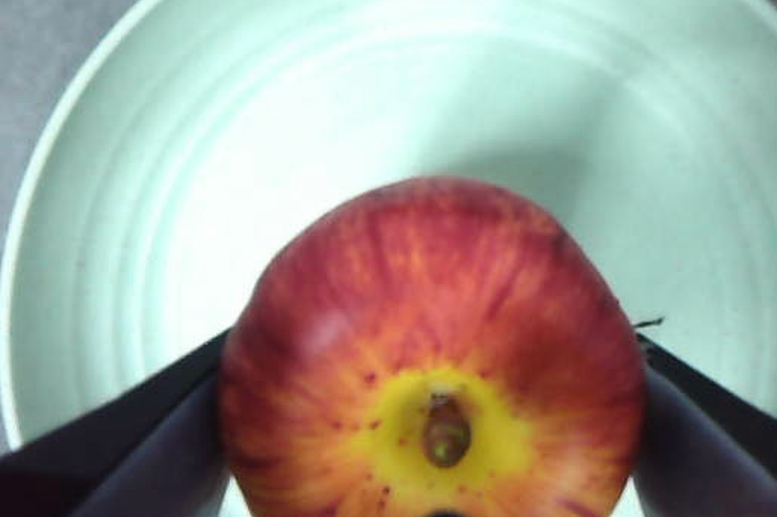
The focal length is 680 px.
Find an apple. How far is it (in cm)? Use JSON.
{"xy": [431, 356], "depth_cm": 9.1}
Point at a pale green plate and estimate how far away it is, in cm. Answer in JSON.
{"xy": [522, 37], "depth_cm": 16.9}
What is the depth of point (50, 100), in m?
0.186
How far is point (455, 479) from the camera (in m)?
0.094
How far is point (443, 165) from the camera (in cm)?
17.5
